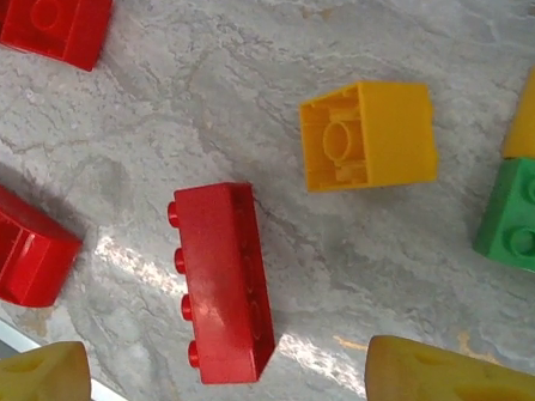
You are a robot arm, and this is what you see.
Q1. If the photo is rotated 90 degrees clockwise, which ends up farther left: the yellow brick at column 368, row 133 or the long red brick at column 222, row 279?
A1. the long red brick

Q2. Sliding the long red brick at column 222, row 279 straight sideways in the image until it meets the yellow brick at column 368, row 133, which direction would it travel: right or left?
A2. right

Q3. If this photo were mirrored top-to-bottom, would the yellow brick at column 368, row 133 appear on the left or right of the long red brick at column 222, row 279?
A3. right

